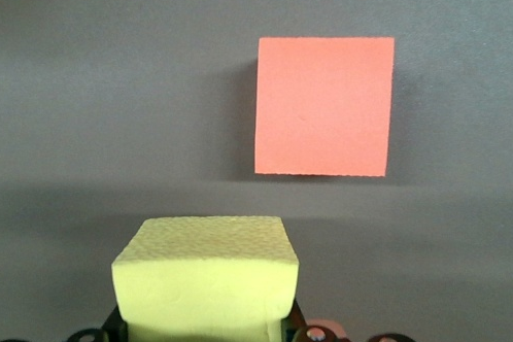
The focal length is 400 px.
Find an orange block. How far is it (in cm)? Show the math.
Position in the image: (323, 106)
Endpoints: (322, 175), (325, 37)
Apparent size = √((325 - 322)² + (175 - 37)²) = 138 px
True size ≈ 6.2 cm
Distance from the camera = focal length × true size / apparent size = 400 × 6.2 / 138 = 18.0 cm
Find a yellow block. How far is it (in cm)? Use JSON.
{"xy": [206, 275], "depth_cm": 11.8}
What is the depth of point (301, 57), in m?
0.18
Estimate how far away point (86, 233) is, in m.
0.26
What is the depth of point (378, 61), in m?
0.18
